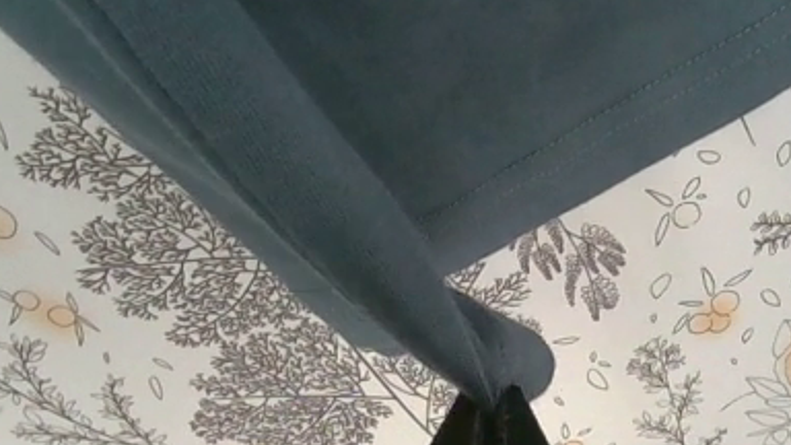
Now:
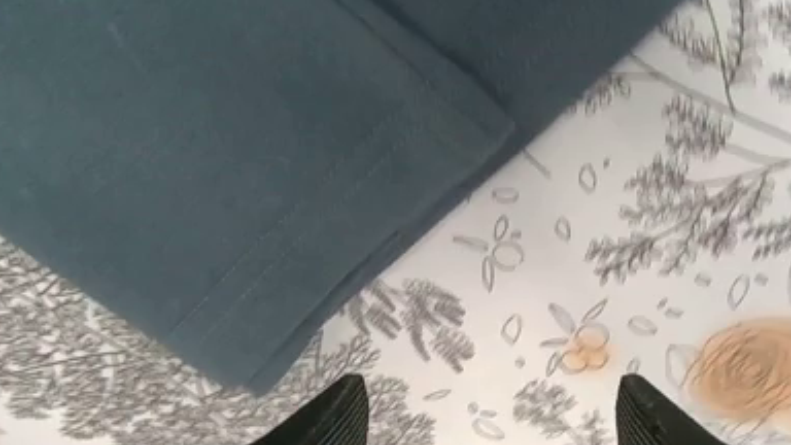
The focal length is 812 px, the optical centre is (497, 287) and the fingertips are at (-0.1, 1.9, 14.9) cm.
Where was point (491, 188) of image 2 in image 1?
[698, 148]
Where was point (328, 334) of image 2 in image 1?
[489, 268]
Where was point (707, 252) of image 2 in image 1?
out of view
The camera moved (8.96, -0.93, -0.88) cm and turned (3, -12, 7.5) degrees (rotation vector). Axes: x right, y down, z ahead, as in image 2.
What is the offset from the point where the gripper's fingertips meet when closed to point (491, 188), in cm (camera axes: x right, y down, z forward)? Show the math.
Match in image 1: (698, 148)
Lens distortion: small
Without the rotation = (698, 148) rotated by (-3, 12, -7.5) degrees = (869, 144)
Disparity in x = 869 − 491 = 378 px
Pixels from centre = 869 − 497 = 372 px
Depth = (focal length × move right − pixels from centre × move ahead) / disparity = (812 × 8.96 − 372 × (-0.88)) / 378 = (7275.52 − (-327.36)) / 378 = 7602.88 / 378 = 20.1 cm
Right of the camera = (x − centre x) × depth / focal length = (491 − 497) × 20.1 / 812 = -0.1 cm
Down from the camera = (y − centre y) × depth / focal length = (188 − 287) × 20.1 / 812 = -2.5 cm
From the fingertips = (right, down, depth) − fingertips = (-0.1, -2.5, 20.1) − (-0.1, 1.9, 14.9) = (0.0, -4.4, 5.2) cm
Would closing now pinch that exact spot? no
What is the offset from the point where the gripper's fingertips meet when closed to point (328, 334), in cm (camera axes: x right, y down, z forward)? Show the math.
Match in image 1: (489, 268)
Lens distortion: small
Without the rotation = (489, 268) rotated by (-3, 12, -7.5) degrees = (661, 301)
Disparity in x = 661 − 328 = 333 px
Pixels from centre = 661 − 497 = 164 px
Depth = (focal length × move right − pixels from centre × move ahead) / disparity = (812 × 8.96 − 164 × (-0.88)) / 333 = (7275.52 − (-144.32)) / 333 = 7419.84 / 333 = 22.3 cm
Right of the camera = (x − centre x) × depth / focal length = (328 − 497) × 22.3 / 812 = -4.6 cm
Down from the camera = (y − centre y) × depth / focal length = (334 − 287) × 22.3 / 812 = 1.3 cm
From the fingertips = (right, down, depth) − fingertips = (-4.6, 1.3, 22.3) − (-0.1, 1.9, 14.9) = (-4.5, -0.6, 7.4) cm
Would closing now pinch that exact spot? no
